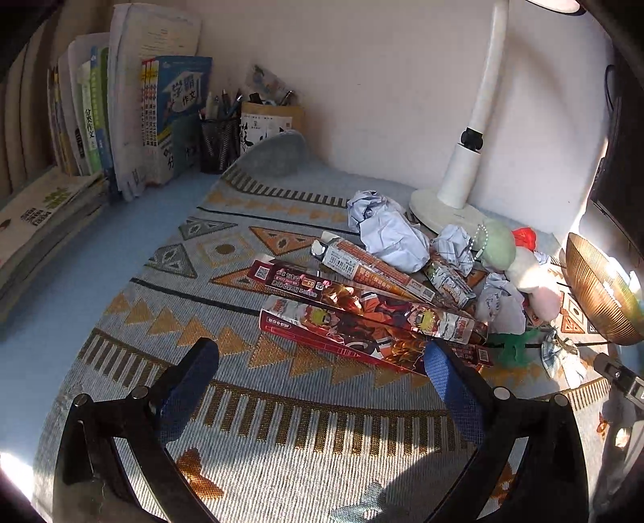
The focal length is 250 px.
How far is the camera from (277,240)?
0.240 metres

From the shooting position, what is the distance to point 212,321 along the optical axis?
0.160 metres

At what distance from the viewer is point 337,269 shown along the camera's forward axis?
0.214 m

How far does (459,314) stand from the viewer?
0.548ft

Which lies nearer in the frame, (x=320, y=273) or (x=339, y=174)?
(x=320, y=273)

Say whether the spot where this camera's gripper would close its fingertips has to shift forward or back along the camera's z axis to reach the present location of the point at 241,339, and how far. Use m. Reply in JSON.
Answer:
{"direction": "forward", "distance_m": 0.023}

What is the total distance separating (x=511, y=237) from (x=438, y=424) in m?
0.160

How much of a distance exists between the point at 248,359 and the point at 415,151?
39.9cm

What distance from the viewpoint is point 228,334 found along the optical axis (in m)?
0.155

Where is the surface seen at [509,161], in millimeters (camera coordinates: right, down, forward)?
(358, -201, 331)

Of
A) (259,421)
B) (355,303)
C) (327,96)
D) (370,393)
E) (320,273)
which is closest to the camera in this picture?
(259,421)

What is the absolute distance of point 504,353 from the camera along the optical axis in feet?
0.518

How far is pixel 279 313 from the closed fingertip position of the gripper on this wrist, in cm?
3.2

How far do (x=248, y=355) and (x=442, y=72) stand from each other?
458mm

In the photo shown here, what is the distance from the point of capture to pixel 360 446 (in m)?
0.110

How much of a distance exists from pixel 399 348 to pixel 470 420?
0.278 ft

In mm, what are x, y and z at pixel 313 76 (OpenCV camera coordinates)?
(-9, -308, 309)

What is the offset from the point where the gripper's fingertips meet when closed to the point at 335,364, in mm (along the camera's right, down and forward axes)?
(11, 26, 19)

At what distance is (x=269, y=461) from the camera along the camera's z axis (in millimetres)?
98

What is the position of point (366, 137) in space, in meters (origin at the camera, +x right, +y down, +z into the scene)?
(0.079, -0.219, 0.368)

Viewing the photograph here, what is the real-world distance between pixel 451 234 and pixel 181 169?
417 mm

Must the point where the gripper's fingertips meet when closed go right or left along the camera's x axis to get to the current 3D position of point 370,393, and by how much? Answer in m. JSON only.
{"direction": "right", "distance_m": 0.032}

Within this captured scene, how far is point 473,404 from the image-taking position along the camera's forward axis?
60 mm

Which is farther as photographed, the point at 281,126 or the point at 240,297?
the point at 281,126

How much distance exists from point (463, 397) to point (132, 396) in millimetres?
112

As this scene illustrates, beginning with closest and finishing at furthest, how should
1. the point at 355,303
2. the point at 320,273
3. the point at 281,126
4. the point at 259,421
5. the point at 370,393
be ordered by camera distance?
1. the point at 259,421
2. the point at 370,393
3. the point at 355,303
4. the point at 320,273
5. the point at 281,126

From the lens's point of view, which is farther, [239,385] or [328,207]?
[328,207]
